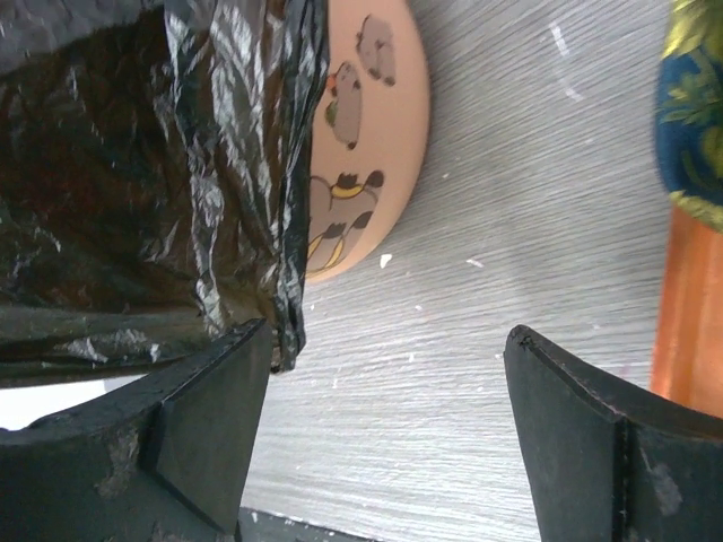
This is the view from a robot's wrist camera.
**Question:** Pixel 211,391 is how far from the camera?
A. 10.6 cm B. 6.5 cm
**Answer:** A

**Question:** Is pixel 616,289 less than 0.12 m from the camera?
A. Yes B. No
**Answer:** B

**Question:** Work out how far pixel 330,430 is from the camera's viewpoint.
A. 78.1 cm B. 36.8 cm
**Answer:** B

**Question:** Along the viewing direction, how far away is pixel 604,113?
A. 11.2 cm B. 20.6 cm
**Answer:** B

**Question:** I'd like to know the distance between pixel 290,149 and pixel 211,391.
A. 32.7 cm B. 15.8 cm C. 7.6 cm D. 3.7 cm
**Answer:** C

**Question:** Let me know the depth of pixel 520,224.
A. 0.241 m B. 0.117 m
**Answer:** A

